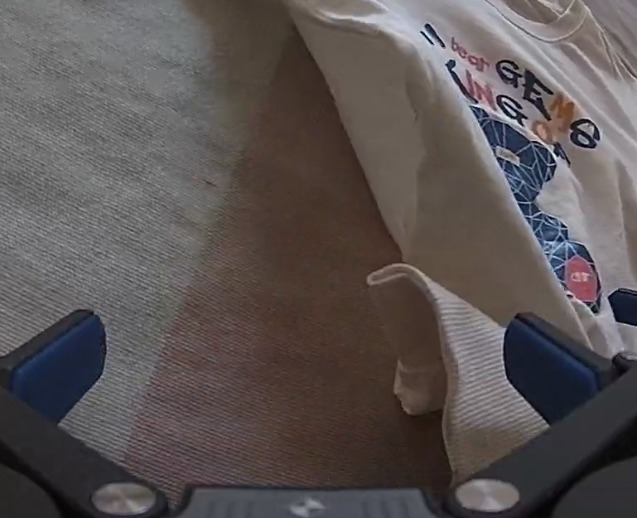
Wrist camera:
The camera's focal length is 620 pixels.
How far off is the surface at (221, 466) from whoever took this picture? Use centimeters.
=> Maybe 19.4 cm.
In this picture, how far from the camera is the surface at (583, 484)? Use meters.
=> Maybe 0.064 m.
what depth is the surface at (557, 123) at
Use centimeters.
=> 37.1 cm.
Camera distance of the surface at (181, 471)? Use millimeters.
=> The depth is 187 mm.
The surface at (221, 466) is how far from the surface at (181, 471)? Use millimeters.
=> About 14 mm, straight-line.
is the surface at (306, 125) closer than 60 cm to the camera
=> yes
